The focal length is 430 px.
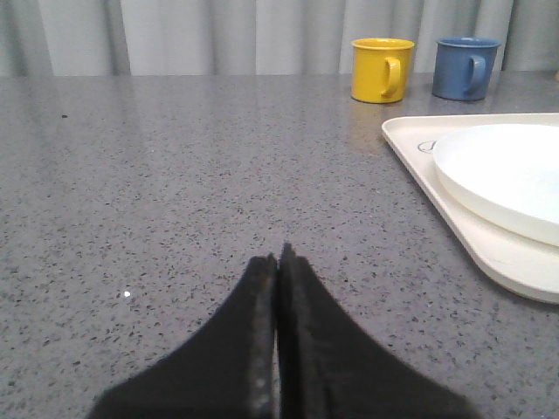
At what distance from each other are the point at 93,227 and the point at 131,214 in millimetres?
25

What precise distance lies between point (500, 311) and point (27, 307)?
0.230 meters

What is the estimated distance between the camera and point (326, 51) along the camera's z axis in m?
0.701

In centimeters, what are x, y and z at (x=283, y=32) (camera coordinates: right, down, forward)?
(0.5, -24.4, 66.5)

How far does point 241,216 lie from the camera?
28.8 cm

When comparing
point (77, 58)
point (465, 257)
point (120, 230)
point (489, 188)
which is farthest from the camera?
point (77, 58)

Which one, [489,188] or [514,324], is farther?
[489,188]

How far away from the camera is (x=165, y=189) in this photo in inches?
12.84

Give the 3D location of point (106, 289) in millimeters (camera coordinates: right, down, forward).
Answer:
(-90, 51, 223)

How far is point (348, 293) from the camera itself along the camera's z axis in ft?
0.719

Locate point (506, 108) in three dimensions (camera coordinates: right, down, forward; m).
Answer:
(0.272, -0.098, 0.520)

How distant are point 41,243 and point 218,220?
107 mm

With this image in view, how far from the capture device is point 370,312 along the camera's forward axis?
20.7 centimetres

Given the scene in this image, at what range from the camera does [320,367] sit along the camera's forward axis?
0.222 feet

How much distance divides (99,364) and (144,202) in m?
0.144

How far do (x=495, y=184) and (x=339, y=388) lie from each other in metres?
0.307

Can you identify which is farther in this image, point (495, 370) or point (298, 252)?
point (298, 252)

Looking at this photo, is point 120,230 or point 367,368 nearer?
point 367,368

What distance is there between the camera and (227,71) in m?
0.702

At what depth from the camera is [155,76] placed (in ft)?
2.242

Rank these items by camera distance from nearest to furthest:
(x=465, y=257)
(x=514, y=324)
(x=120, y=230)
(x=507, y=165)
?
1. (x=514, y=324)
2. (x=465, y=257)
3. (x=120, y=230)
4. (x=507, y=165)

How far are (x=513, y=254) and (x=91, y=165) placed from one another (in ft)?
1.060

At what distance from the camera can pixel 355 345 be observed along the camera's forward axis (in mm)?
75
